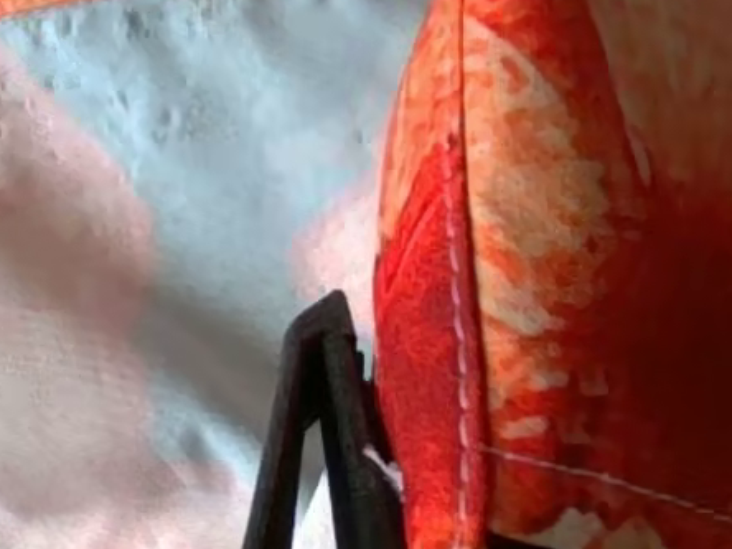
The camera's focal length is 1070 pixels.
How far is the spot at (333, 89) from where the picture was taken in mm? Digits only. 151
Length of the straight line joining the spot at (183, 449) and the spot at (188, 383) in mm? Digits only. 9
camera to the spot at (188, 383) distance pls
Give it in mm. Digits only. 144
